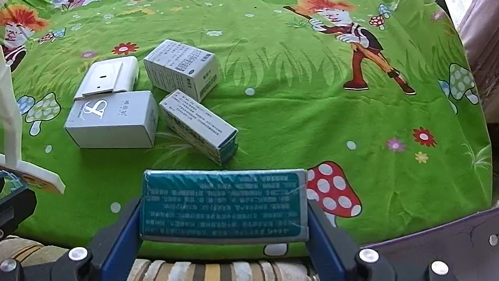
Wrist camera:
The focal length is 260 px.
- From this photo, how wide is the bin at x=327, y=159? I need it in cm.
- Not in the image.
- Where in the image can you see a white box?
- x=112, y=119
- Locate a teal box with one point.
- x=224, y=203
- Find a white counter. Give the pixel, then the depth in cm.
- White counter not visible.
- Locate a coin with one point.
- Can't see any coin.
